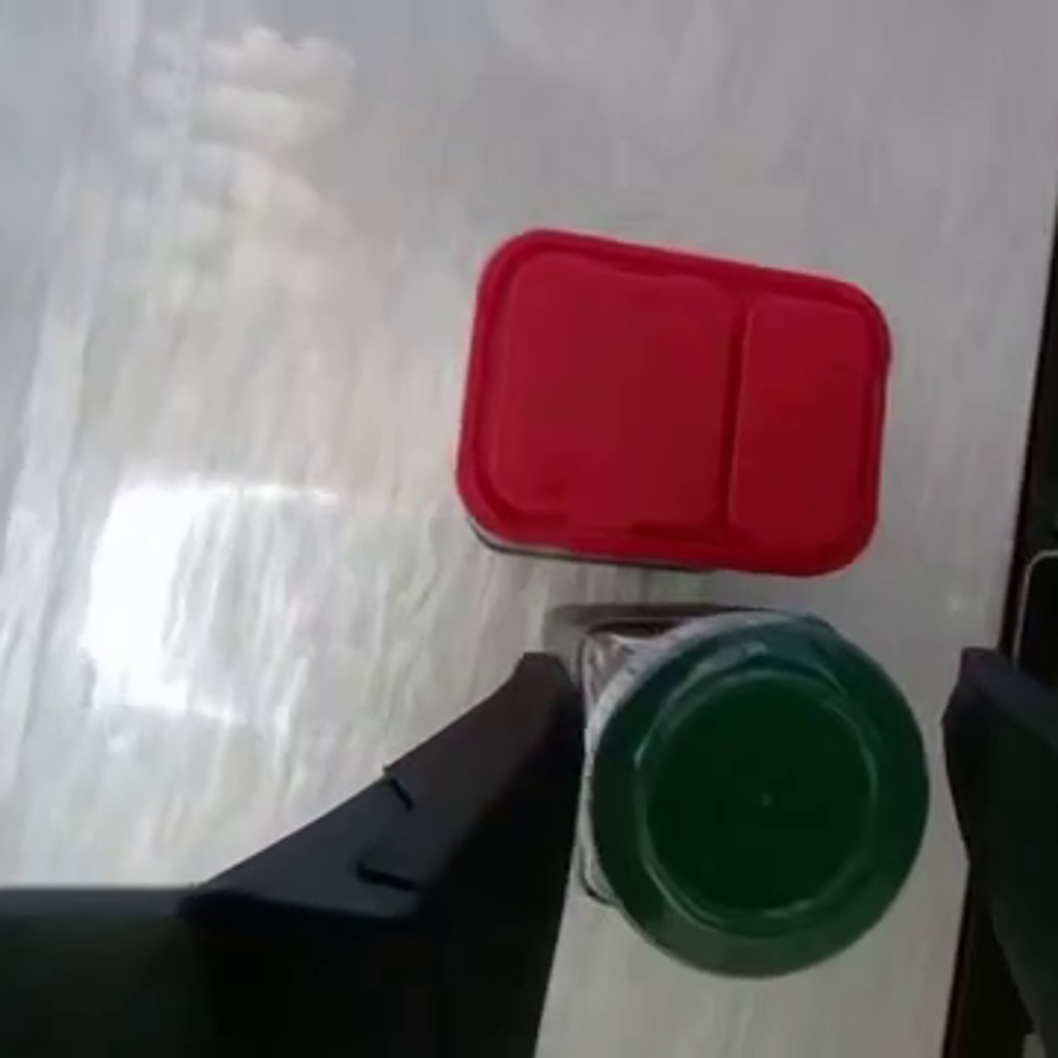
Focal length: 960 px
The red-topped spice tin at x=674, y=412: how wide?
Roughly 61 mm
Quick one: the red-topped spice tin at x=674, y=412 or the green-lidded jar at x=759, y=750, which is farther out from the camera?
The red-topped spice tin
